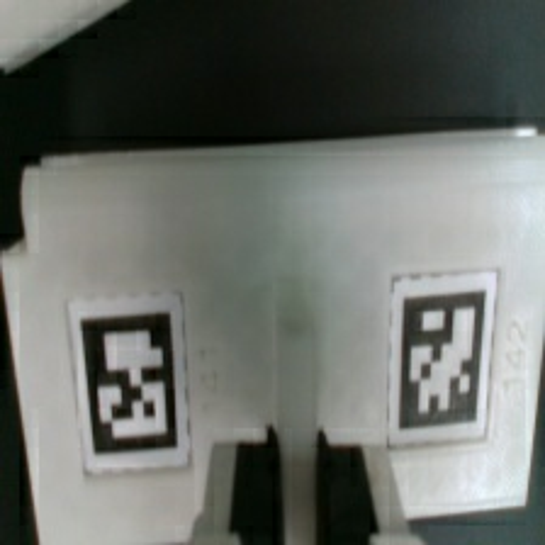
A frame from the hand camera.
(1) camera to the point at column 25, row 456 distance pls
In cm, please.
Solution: Around 11.6 centimeters
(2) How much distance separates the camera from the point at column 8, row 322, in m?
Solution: Around 0.110 meters
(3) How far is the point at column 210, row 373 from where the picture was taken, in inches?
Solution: Around 4.5 inches
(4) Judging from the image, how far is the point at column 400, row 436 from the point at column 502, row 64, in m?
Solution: Around 0.066 meters
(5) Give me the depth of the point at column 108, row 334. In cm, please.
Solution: Around 11.0 centimeters
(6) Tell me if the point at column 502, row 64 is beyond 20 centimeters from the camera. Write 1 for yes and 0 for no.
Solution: 0
